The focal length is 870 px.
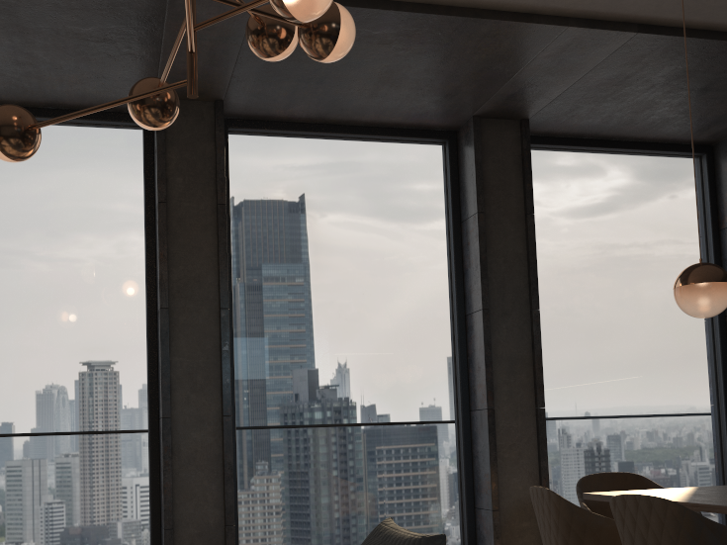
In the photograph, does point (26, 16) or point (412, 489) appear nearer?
point (26, 16)

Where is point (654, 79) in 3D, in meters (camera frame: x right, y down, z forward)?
(1.63, -1.07, 5.14)

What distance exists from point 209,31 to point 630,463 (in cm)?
374

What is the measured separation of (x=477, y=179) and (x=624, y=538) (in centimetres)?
297

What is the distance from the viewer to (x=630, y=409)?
19.0ft

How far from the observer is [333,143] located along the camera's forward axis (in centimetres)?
557

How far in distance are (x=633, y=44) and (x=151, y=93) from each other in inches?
114

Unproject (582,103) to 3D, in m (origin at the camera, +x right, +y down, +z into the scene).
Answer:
(1.30, -1.00, 5.43)

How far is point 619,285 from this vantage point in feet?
19.5

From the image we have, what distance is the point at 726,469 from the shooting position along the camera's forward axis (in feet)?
19.3

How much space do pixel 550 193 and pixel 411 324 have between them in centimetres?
134

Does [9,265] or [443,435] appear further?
[443,435]

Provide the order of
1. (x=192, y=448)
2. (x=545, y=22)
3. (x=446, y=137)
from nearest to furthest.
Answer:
1. (x=545, y=22)
2. (x=192, y=448)
3. (x=446, y=137)

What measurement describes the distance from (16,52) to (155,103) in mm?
1590

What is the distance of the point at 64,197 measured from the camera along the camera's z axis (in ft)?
16.5

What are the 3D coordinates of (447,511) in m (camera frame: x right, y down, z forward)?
(0.52, 1.48, 5.30)

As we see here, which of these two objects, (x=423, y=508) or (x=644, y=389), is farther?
(x=644, y=389)

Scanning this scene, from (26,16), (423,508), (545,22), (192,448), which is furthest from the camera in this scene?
(423,508)

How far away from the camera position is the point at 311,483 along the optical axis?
5.11m

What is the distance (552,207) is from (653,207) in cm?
76

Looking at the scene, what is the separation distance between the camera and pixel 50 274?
4.92 metres

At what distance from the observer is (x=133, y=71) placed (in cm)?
468

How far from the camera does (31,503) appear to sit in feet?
15.2
